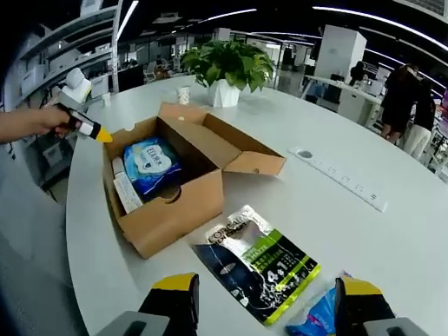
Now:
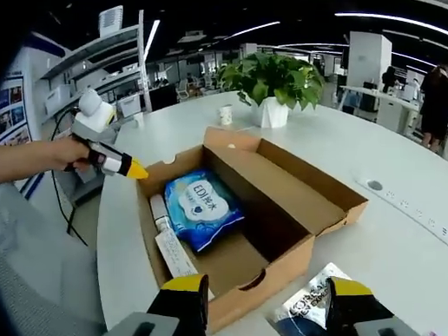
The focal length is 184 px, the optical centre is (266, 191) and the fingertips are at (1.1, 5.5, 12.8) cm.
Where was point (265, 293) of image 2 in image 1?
[186, 216]
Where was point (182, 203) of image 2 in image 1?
[137, 162]
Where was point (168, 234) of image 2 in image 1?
[124, 178]
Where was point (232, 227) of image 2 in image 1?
[171, 176]
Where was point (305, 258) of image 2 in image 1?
[218, 190]
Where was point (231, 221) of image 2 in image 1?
[171, 171]
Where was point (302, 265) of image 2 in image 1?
[217, 199]
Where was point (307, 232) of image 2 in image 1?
[216, 167]
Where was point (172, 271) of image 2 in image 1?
[123, 200]
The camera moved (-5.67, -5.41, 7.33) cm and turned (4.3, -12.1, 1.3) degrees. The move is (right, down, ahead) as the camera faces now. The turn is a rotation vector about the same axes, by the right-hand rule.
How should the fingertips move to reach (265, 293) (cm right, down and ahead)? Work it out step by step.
In image 1: (186, 216)
Lens distortion: too large to triangulate
Depth ≈ 17.6 cm
Right of the camera ≈ -0.1 cm
Down from the camera ≈ 10.9 cm
From the fingertips = (right, down, depth) - fingertips = (-0.1, 10.9, 17.6) - (1.1, 5.5, 12.8) = (-1.2, 5.4, 4.8) cm
Between the fingers? no
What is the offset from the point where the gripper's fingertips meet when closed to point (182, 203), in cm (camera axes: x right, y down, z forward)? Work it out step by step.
In image 1: (137, 162)
Lens distortion: too large to triangulate
Depth ≈ 30.4 cm
Right of the camera ≈ -14.9 cm
Down from the camera ≈ 2.2 cm
From the fingertips = (right, down, depth) - fingertips = (-14.9, 2.2, 30.4) - (1.1, 5.5, 12.8) = (-16.0, -3.3, 17.6) cm
Between the fingers? no
